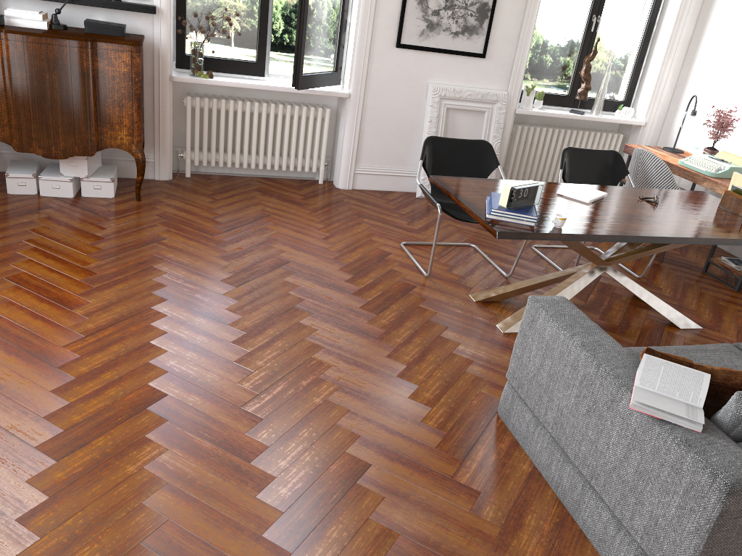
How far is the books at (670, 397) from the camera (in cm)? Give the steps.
Endpoints: (635, 379), (704, 403)
Actual size: about 25.1 cm
Size in pixels = sqrt((704 - 635)^2 + (403 - 379)^2) = 73 px
Focal length: about 640 px
Distance from the camera = focal length * actual size / size in pixels = 640 * 25.1 / 73 = 220.1 cm
